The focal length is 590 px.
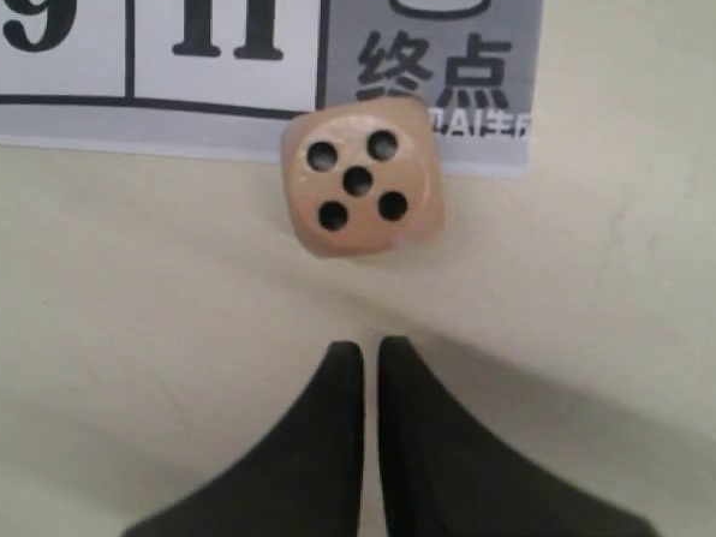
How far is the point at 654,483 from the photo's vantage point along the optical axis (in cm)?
14.4

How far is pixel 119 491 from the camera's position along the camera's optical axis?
0.515ft

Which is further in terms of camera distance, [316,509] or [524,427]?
[524,427]

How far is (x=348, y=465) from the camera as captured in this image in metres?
0.075

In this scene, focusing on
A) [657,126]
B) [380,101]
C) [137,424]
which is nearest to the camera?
[380,101]

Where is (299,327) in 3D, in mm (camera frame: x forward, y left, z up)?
(146, 14, -14)

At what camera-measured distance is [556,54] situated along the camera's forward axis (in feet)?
0.429

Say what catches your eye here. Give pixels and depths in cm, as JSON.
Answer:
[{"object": "pale round-cornered die", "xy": [362, 180], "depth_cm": 11.2}]

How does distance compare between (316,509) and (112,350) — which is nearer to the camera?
(316,509)

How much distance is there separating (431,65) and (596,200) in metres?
0.048

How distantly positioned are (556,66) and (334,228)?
6.4 centimetres

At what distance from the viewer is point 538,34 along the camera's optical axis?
0.428 feet

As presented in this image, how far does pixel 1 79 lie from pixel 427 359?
12.4cm

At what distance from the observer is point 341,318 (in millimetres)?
145

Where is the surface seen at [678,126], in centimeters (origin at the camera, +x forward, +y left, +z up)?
(13.1, -7.0, 3.1)

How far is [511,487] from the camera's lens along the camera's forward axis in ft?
0.215

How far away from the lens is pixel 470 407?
0.146m
